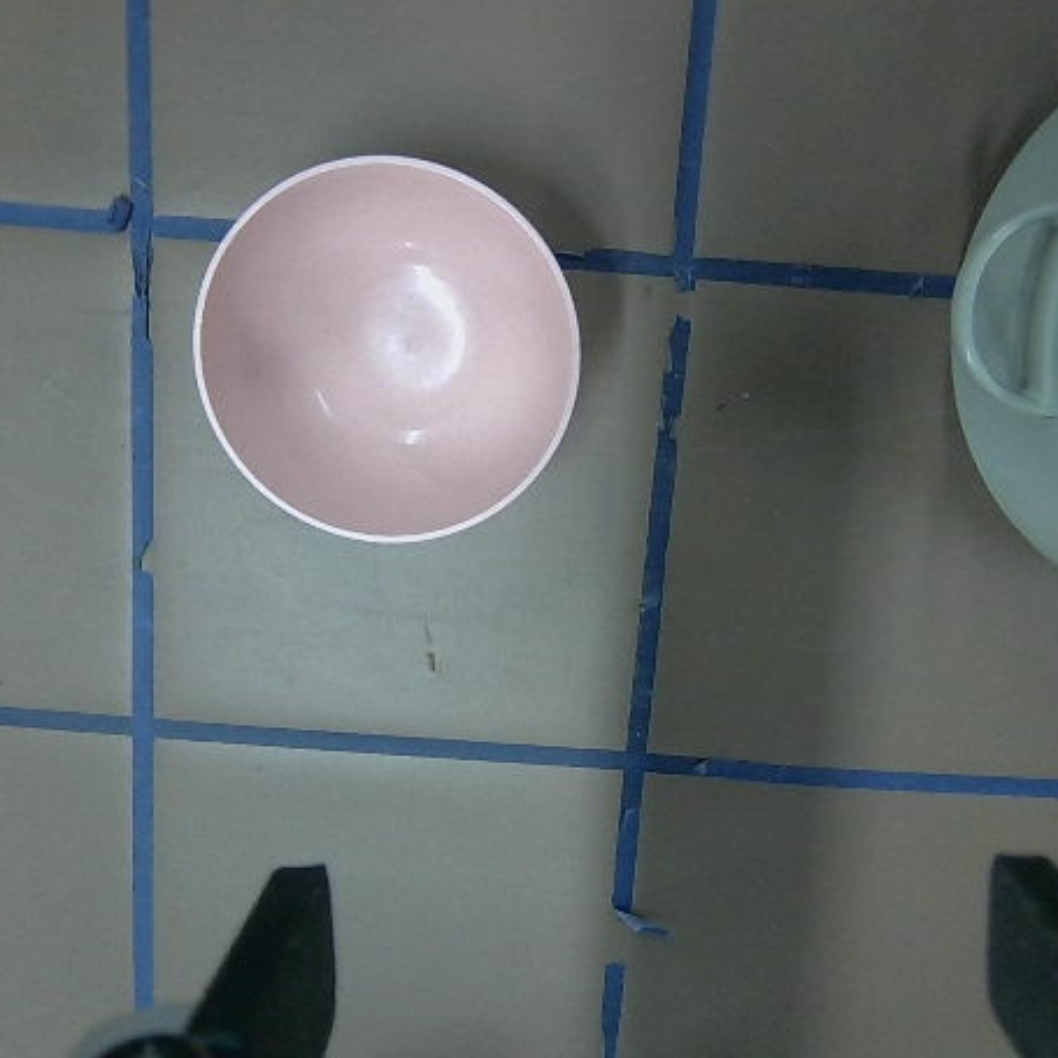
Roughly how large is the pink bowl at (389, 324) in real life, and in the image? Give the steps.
True size: about 15.1 cm
Opposite edges: (385, 156), (385, 540)
Size in pixels = 540 - 156 = 384 px
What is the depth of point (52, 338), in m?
0.481
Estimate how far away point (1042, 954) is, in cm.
12.9
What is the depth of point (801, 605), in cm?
50.8
